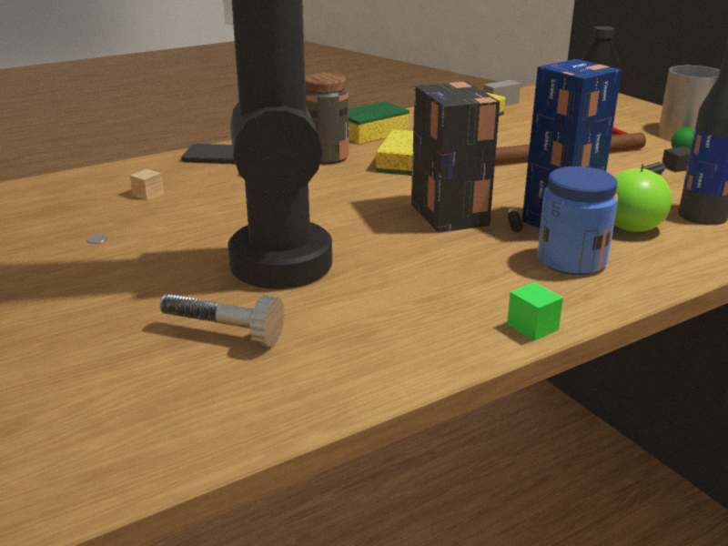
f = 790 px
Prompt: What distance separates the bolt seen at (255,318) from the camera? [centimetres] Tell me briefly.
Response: Somewhere near 72.2 centimetres.

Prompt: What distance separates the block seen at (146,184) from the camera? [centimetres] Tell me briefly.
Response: Somewhere near 105.8 centimetres.

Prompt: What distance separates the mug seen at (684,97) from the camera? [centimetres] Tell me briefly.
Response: Somewhere near 124.2 centimetres.

